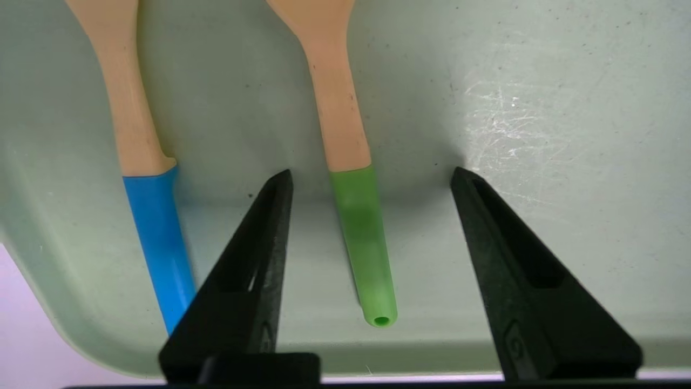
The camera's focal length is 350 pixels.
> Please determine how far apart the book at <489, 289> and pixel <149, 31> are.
Not in this picture.
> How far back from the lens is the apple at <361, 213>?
Not in the image.
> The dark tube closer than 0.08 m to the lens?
Not visible.
> green handle visible?
Yes.
> Depth of the spoon at <153, 232> from the viewer?
0.11 m.
